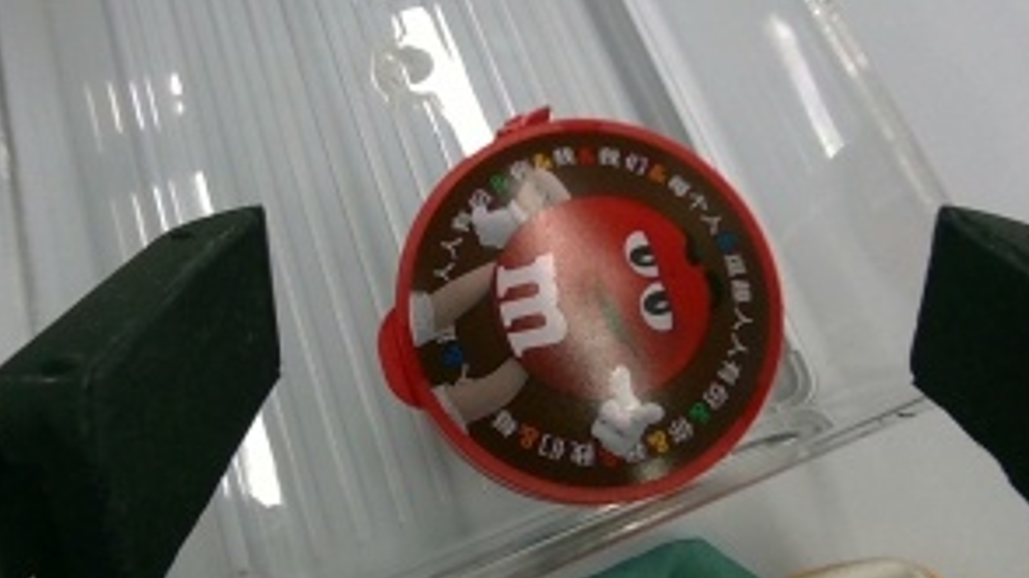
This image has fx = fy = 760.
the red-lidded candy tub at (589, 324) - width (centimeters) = 6.3
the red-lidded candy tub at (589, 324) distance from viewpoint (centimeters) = 12.0
